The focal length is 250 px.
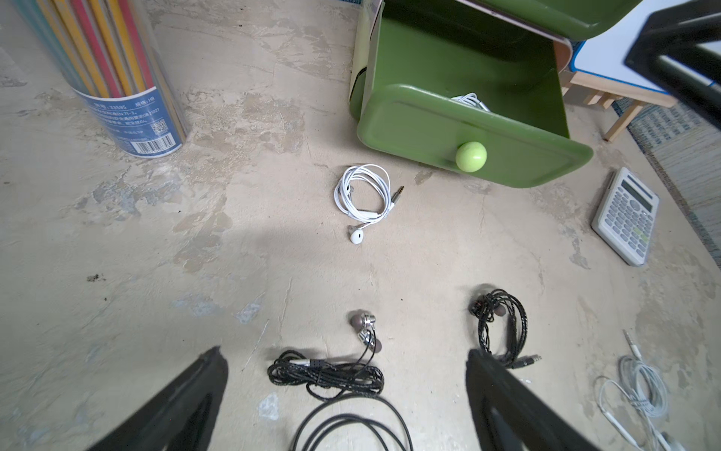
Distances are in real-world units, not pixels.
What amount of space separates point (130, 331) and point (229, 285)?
0.073m

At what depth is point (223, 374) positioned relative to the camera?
91 mm

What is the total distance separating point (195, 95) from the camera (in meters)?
0.286

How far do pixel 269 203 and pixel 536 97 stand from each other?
305mm

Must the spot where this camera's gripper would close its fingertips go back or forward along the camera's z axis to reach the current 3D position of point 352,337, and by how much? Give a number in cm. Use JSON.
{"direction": "forward", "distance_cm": 13.6}

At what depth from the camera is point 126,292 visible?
0.200 metres

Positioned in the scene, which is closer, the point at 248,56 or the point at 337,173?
the point at 337,173

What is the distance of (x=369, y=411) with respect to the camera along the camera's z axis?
8.35 inches

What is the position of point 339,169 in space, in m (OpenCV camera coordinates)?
(-0.012, -0.055, 0.298)

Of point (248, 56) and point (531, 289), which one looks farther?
point (248, 56)

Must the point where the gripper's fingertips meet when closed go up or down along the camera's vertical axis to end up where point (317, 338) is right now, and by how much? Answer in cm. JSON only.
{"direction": "down", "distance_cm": 4.8}

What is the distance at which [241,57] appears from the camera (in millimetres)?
326

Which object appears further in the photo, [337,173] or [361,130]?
[337,173]

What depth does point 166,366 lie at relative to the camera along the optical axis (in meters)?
0.189

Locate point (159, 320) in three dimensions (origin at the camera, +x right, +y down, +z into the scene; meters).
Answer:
(-0.150, 0.074, 0.199)

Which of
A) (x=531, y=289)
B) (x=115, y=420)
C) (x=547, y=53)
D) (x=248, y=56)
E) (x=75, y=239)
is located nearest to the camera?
(x=115, y=420)

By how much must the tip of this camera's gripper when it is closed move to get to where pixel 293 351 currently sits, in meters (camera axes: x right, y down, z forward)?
(-0.047, 0.053, 0.115)

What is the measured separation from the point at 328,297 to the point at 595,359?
0.317 metres

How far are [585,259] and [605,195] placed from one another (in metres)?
0.136

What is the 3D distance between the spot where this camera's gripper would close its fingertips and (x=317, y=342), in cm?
13.9

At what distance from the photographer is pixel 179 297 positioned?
208 mm

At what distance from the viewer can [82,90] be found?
0.583 ft

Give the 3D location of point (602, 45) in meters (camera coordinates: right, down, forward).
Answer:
(0.338, -0.217, 0.335)

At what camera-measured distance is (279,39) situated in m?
0.358

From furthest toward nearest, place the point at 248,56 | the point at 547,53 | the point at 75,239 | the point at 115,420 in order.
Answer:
the point at 248,56, the point at 547,53, the point at 75,239, the point at 115,420

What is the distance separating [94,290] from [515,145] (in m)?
0.349

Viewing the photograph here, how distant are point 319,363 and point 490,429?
15.1 cm
